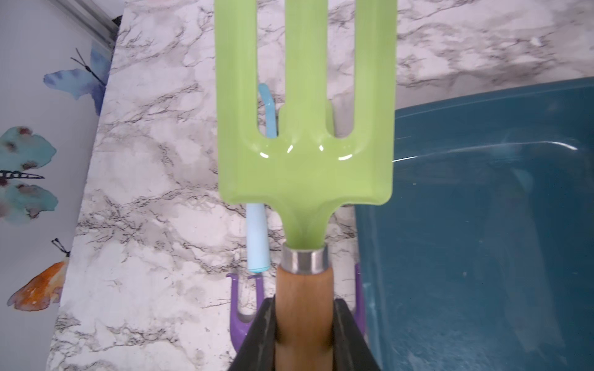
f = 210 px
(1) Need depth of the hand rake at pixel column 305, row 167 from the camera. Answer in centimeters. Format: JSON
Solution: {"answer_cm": 7.5}
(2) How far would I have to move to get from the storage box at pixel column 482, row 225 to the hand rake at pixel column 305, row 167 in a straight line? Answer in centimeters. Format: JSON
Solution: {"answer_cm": 22.7}
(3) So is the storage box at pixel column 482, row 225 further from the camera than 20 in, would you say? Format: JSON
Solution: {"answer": false}
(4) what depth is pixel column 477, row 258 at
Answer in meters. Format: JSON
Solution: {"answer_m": 0.204}
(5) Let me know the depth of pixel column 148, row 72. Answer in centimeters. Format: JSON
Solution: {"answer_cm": 32.0}
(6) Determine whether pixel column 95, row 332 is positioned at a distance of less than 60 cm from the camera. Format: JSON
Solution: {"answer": true}
